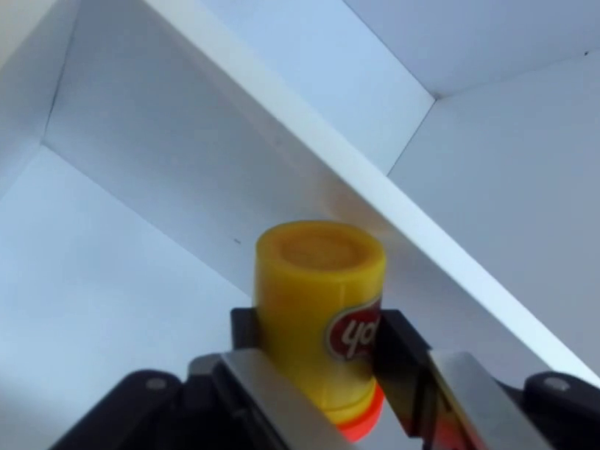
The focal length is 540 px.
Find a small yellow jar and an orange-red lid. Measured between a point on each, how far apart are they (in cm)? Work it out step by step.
Small yellow jar: at (306, 294), depth ≈ 13.8 cm
Orange-red lid: at (364, 417), depth ≈ 15.9 cm
Difference across the image ≈ 4.3 cm
Depth difference = 15.9 - 13.8 = 2.1 cm
Straight-line distance = √(difference across the image² + depth difference²) = √(4.3² + 2.1²) = 4.8 cm
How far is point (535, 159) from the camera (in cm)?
33.5
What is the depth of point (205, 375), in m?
0.131
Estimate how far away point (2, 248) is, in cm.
36.9
